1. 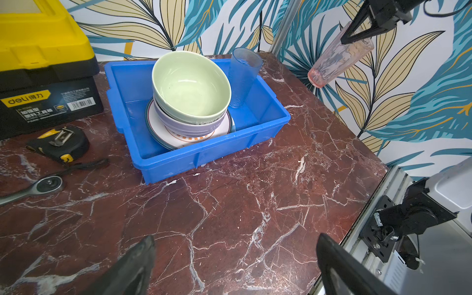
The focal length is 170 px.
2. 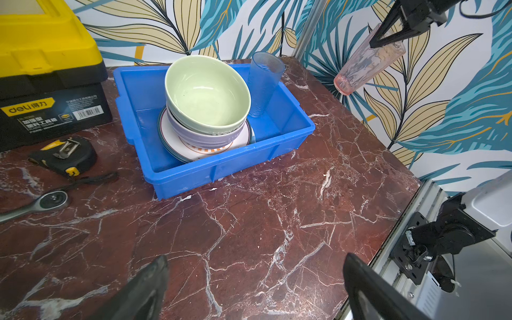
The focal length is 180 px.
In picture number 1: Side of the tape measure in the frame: left.
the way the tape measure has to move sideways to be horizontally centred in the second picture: right.
